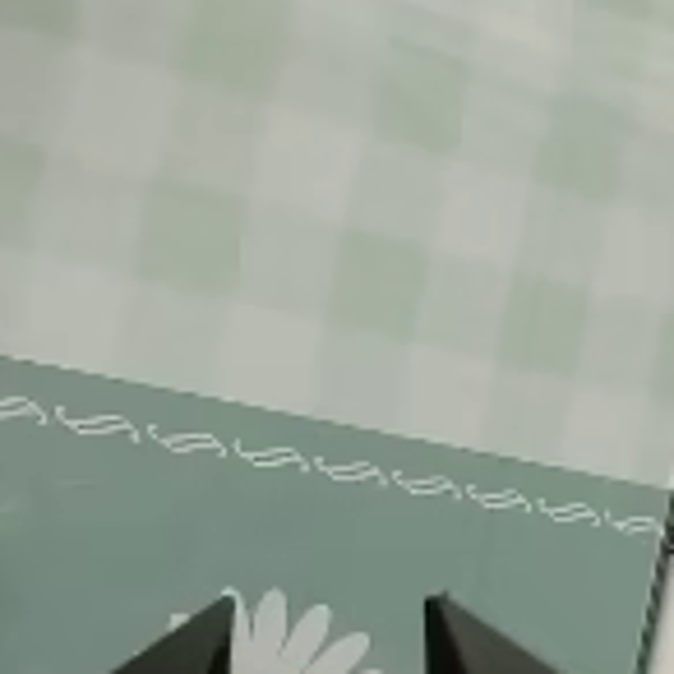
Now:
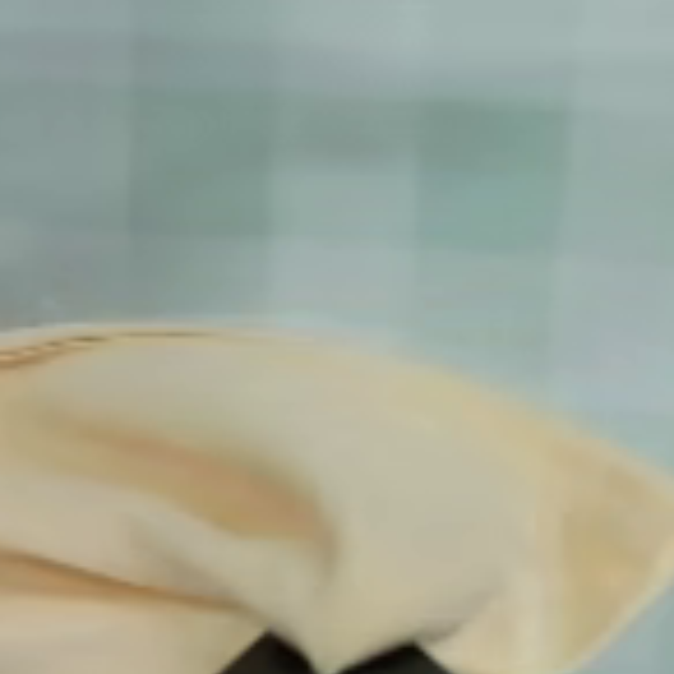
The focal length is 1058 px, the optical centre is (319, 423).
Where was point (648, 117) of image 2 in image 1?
[341, 26]
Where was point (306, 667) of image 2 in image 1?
on the gripper
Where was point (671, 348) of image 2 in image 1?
[341, 182]
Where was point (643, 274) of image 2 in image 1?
[329, 129]
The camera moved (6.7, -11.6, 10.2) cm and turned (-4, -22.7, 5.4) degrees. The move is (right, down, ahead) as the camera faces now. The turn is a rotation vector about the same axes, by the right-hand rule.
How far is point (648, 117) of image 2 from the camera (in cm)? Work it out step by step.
Match in image 1: (341, 26)
Lens distortion: small
Corrected for the turn = (341, 26) rotated by (4, 22.7, -5.4) degrees = (747, -122)
Disparity in y = -122 − 117 = -239 px
Pixels from centre = -122 − 423 = -545 px
Depth = (focal length × move down − pixels from centre × move ahead) ÷ disparity = (1058 × (-11.6) − (-545) × 10.2) ÷ (-239) = (-12272.8 − (-5559)) ÷ (-239) = -6713.8 ÷ (-239) = 28.1 cm
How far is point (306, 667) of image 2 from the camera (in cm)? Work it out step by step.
Match in image 1: it moves with the camera, so can't triangulate
Estimated depth ≈ 16.1 cm
